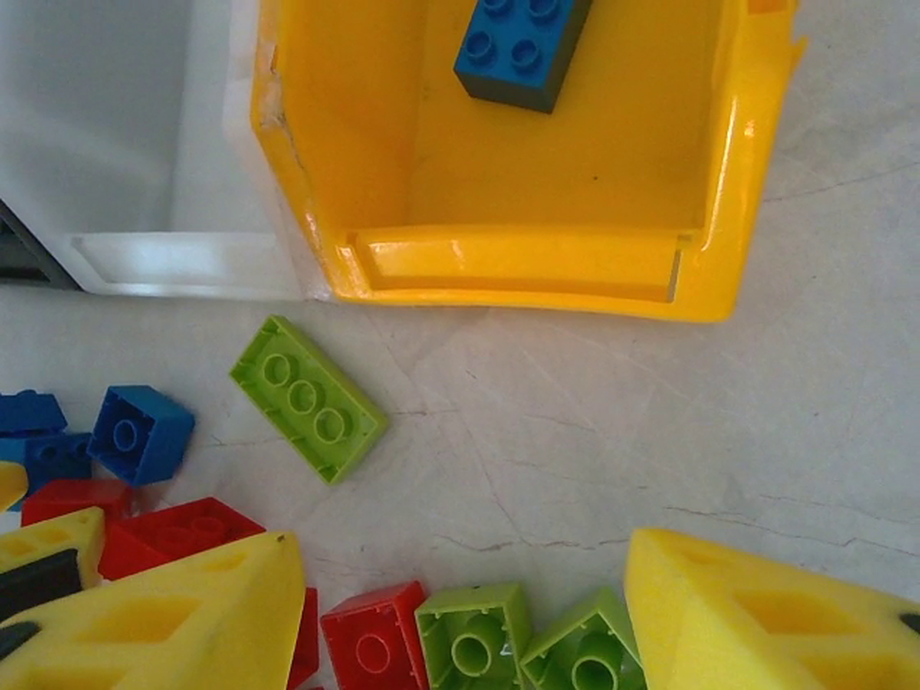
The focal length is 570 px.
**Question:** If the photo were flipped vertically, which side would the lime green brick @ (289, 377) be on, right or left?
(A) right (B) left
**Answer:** (B)

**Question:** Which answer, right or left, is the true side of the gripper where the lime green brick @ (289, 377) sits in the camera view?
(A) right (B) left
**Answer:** (B)

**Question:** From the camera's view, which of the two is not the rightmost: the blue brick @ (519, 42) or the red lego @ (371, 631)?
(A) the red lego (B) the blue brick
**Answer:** (A)

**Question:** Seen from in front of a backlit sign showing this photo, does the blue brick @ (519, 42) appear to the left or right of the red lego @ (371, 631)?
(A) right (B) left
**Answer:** (A)

